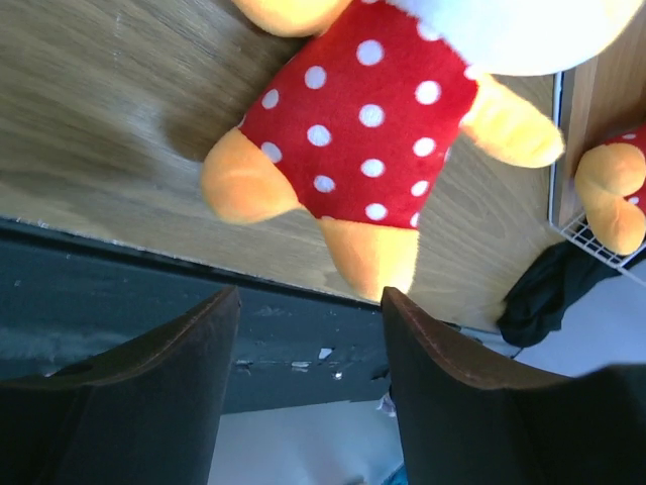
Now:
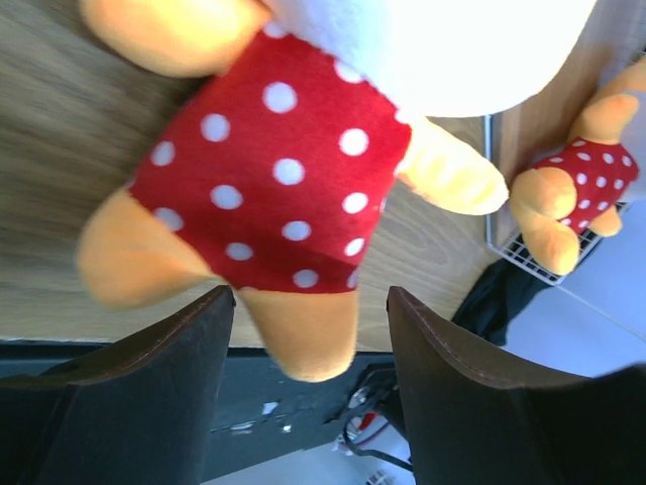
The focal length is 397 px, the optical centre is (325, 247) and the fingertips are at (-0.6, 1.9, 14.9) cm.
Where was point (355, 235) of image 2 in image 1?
[422, 177]
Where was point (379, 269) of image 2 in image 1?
[436, 233]
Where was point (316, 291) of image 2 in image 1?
[384, 224]
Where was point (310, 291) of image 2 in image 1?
[379, 223]
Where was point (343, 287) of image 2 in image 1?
[407, 224]
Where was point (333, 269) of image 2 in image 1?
[400, 206]
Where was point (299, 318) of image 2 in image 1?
[368, 245]
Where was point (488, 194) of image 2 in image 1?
[544, 148]
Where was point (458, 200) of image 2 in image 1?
[516, 153]
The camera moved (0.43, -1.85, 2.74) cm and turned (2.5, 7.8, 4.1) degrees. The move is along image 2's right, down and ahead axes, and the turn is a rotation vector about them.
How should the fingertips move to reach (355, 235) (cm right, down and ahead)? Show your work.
In image 1: (422, 177)
Lens distortion: small
Without the rotation = (422, 177) rotated by (-2.5, -7.8, -4.1) degrees = (361, 191)
Disparity in y = 191 - 235 = -44 px
Pixels from centre = 191 - 247 = -56 px
Depth = (focal length * move down - pixels from centre * move ahead) / disparity = (397 * (-1.85) - (-56) * 2.74) / (-44) = (-734.45 - (-153.44)) / (-44) = -581.01 / (-44) = 13.2 cm
Right of the camera = (x - centre x) * depth / focal length = (355 - 325) * 13.2 / 397 = 1.0 cm
Down from the camera = (y - centre y) * depth / focal length = (235 - 247) * 13.2 / 397 = -0.4 cm
From the fingertips = (right, down, depth) - fingertips = (1.0, -0.4, 13.2) - (-0.6, 1.9, 14.9) = (1.6, -2.3, -1.7) cm
Between the fingers? no
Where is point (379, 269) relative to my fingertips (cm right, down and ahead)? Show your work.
In image 1: (436, 233)
Lens distortion: small
Without the rotation = (436, 233) rotated by (-2.5, -7.8, -4.1) degrees = (379, 245)
Disparity in y = 245 - 269 = -24 px
Pixels from centre = 245 - 247 = -2 px
Depth = (focal length * move down - pixels from centre * move ahead) / disparity = (397 * (-1.85) - (-2) * 2.74) / (-24) = (-734.45 - (-5.48)) / (-24) = -728.97 / (-24) = 30.4 cm
Right of the camera = (x - centre x) * depth / focal length = (379 - 325) * 30.4 / 397 = 4.1 cm
Down from the camera = (y - centre y) * depth / focal length = (269 - 247) * 30.4 / 397 = 1.7 cm
From the fingertips = (right, down, depth) - fingertips = (4.1, 1.7, 30.4) - (-0.6, 1.9, 14.9) = (4.7, -0.2, 15.5) cm
Between the fingers? no
